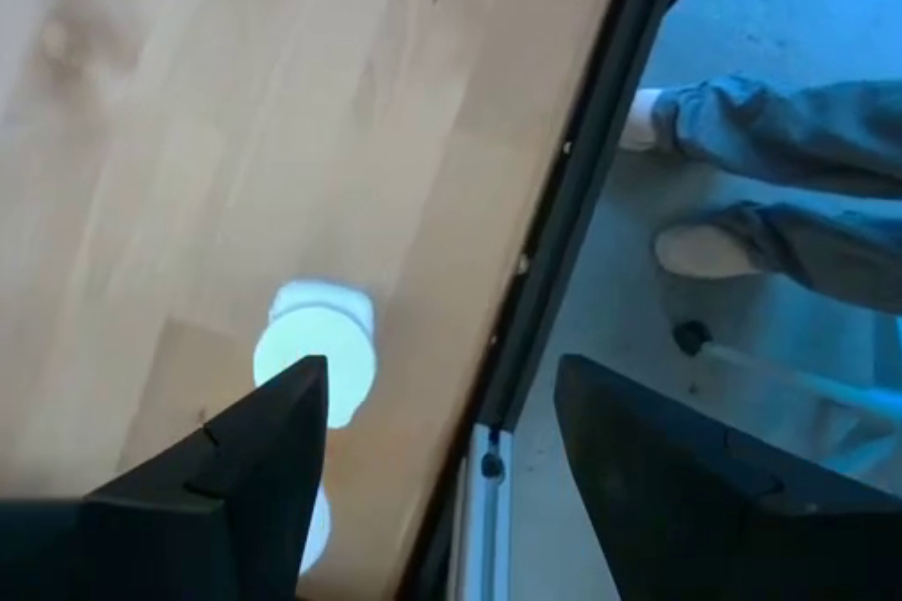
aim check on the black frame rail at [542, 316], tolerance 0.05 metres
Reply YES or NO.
NO

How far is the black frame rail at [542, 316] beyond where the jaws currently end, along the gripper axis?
roughly 0.158 metres

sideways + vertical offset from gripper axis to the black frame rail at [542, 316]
right by 0.064 metres, down by 0.052 metres

